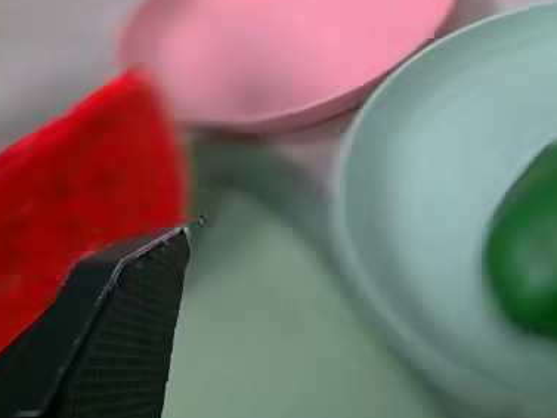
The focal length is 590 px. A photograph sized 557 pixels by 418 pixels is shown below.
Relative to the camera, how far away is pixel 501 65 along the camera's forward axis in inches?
9.82

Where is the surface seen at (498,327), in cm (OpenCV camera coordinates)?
(7.0, 3.8, 17.9)

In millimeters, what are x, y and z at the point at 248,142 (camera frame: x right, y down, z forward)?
(-13, -31, 274)

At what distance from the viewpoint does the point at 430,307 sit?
0.19 meters

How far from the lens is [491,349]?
0.18 meters

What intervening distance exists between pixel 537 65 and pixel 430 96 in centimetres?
5.0

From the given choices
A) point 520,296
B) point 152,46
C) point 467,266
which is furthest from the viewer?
point 152,46

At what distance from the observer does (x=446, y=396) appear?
0.17m

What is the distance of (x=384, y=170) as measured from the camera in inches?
9.03

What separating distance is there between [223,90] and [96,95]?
11.0cm

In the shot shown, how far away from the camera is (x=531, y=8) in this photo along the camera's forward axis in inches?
9.81

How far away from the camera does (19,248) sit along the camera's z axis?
0.656ft

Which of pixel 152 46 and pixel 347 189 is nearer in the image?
pixel 347 189

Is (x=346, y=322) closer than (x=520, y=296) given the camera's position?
No

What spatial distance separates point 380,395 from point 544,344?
0.05 m

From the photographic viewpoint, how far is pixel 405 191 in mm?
223

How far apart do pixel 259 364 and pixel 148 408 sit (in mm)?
122

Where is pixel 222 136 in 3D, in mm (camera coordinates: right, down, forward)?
(-26, -35, 283)

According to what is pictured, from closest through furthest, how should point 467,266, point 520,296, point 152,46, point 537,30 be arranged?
point 520,296
point 467,266
point 537,30
point 152,46

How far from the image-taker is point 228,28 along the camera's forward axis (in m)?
0.35

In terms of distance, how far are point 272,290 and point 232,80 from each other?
13.8 cm

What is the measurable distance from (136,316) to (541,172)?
0.14 meters

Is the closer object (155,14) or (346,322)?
(346,322)
